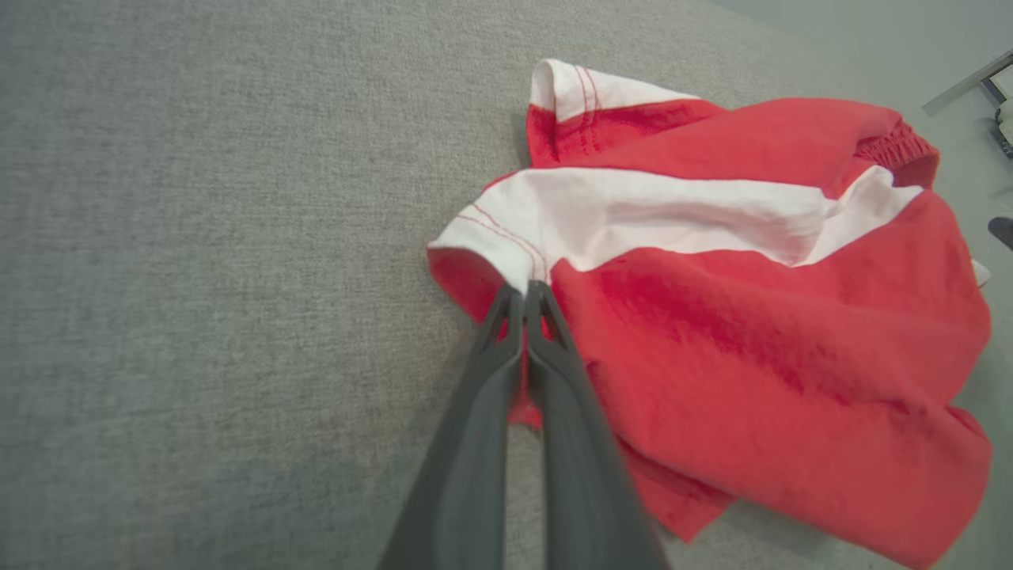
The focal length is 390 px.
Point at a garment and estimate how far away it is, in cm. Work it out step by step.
Position in the image: (737, 234)
Endpoints: (683, 538), (742, 109)
Apparent span = √((742 - 683)² + (538 - 109)²) = 433 px
Physical span ≈ 16.1 cm
Distance = focal length · physical span / apparent span = 390 · 16.1 / 433 = 14.5 cm
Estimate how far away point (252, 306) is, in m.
0.106
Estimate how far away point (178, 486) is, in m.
0.087
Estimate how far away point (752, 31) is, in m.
0.333
